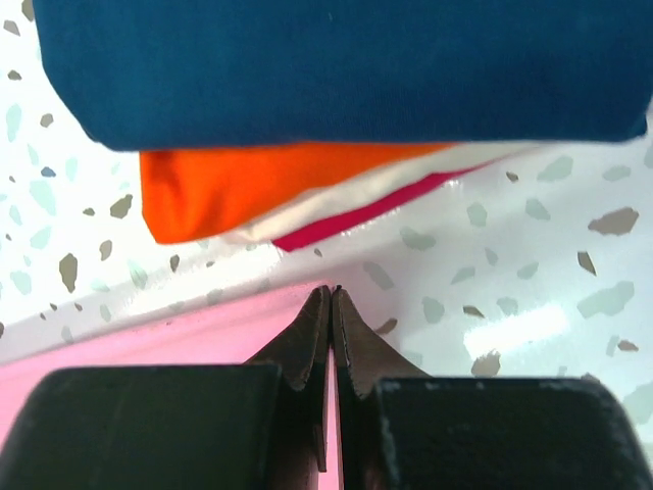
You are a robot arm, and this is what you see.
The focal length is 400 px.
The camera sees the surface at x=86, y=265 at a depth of 25cm.
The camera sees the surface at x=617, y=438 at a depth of 3cm.
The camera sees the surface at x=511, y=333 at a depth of 20cm.
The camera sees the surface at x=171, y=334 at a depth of 24cm.
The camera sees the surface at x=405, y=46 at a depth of 12cm.
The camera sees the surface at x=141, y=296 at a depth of 24cm.
